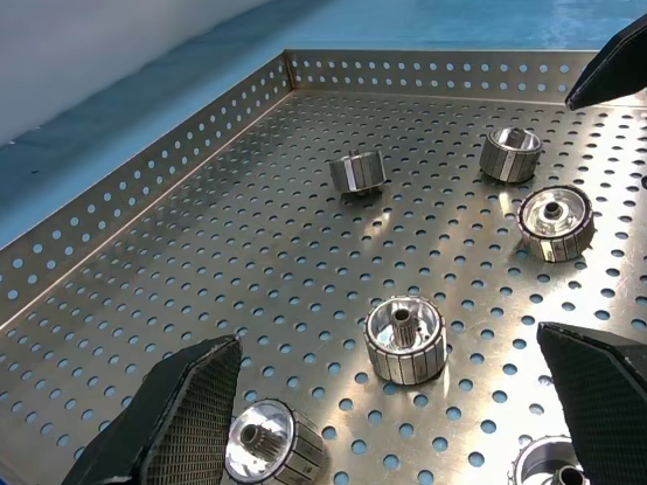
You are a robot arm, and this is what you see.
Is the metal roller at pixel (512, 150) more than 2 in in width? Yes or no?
no
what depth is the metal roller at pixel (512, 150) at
11.2 in
